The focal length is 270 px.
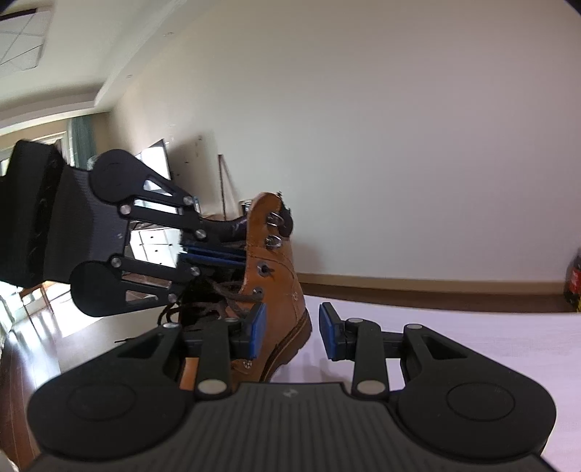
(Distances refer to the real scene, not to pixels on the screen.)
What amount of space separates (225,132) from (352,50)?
1.143 m

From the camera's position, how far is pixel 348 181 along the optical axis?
60.46 inches

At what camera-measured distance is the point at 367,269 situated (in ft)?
5.447

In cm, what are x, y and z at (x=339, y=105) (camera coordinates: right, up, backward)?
(28.1, 82.1, -138.7)

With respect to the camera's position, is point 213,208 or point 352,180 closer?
point 352,180

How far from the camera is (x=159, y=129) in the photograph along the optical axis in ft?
7.801

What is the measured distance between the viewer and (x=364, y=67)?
3.989 feet

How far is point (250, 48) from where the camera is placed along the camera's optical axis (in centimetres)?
153.1

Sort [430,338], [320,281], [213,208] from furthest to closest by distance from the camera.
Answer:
[213,208] > [320,281] > [430,338]

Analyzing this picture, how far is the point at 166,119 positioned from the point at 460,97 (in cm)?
249.6

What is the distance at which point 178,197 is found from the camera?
17.3 cm

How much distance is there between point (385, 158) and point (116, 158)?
143.5 centimetres

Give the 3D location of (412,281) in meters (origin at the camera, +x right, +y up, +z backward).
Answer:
(0.729, -0.202, -1.491)

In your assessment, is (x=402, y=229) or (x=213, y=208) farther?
(x=213, y=208)

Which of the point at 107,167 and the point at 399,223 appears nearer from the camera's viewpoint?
the point at 107,167

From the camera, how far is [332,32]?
121.4 cm

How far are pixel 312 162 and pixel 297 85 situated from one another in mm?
512

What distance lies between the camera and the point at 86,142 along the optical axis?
2.777m

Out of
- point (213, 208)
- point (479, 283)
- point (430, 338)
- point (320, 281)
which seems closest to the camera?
point (430, 338)

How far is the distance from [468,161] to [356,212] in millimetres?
736

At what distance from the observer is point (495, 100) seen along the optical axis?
0.892 m

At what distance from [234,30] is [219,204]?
1.466m

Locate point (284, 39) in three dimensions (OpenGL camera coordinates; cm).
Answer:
(-4.3, 136.8, -138.3)
